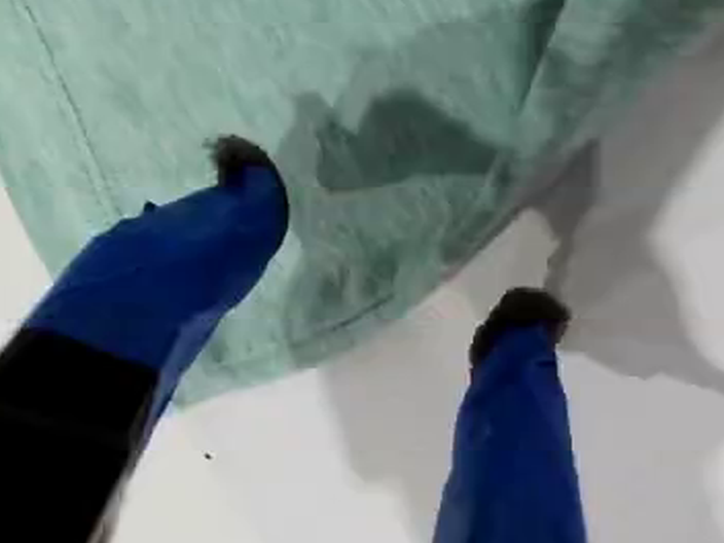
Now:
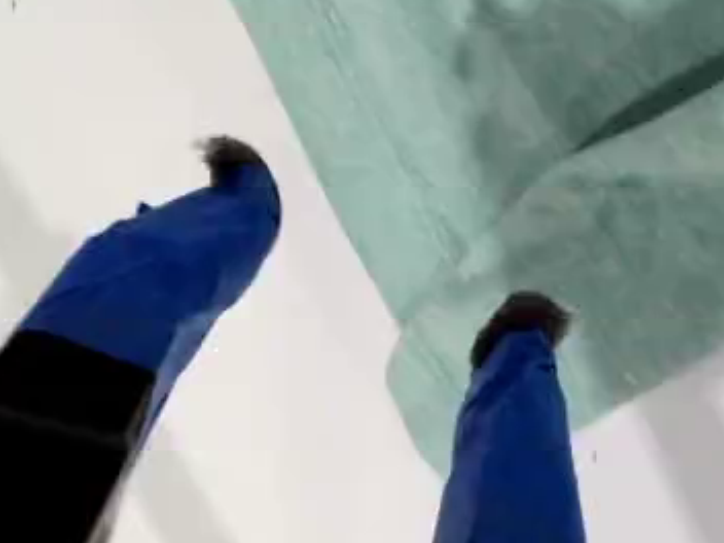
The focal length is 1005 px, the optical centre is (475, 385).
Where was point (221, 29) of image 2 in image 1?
out of view
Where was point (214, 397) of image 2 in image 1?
out of view
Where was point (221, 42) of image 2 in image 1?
out of view
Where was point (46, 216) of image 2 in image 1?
out of view
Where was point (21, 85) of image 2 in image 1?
out of view
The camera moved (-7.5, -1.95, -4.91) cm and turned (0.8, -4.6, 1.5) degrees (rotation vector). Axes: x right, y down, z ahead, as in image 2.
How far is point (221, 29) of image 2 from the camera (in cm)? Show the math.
Match in image 1: out of view, so can't triangulate
Estimated depth ≈ 25.6 cm
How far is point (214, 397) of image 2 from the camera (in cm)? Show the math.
Match in image 1: out of view, so can't triangulate
Estimated depth ≈ 31.0 cm
